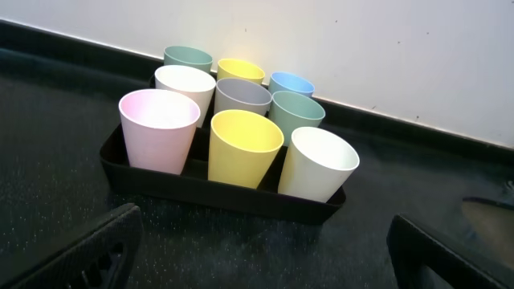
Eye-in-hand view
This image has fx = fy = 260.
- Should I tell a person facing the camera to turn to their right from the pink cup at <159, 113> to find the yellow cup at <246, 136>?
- No.
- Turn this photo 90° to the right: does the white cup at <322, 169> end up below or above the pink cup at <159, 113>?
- Below.
